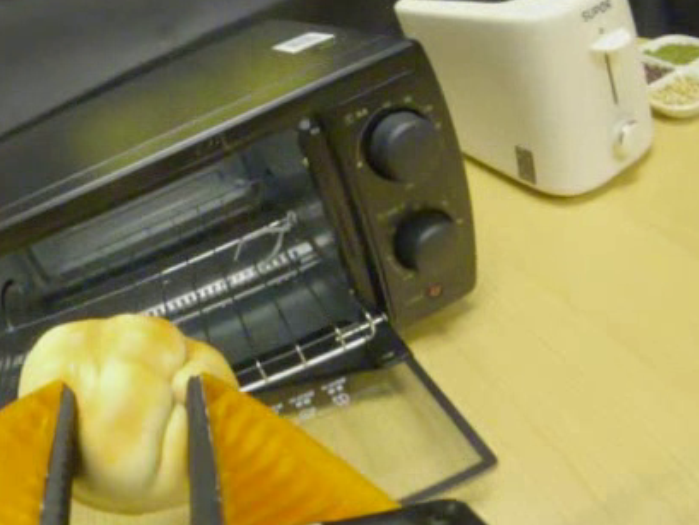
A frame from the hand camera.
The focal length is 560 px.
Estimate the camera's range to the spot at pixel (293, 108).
about 24.7 centimetres
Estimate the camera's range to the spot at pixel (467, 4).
about 39.8 centimetres
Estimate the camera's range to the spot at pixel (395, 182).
about 28.7 centimetres
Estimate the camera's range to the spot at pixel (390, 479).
about 27.6 centimetres
